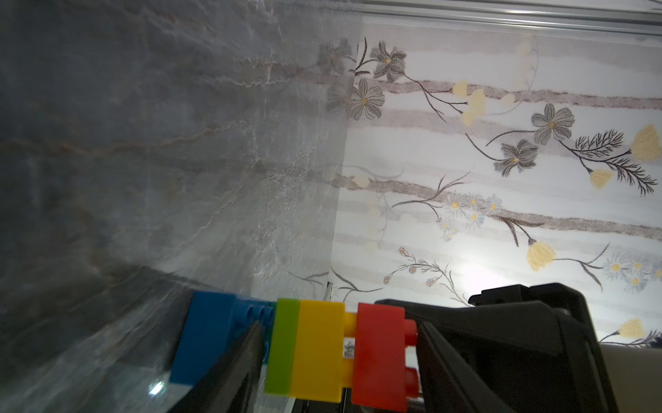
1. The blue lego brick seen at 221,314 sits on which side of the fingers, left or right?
left
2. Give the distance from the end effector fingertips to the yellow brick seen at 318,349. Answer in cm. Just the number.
0.9
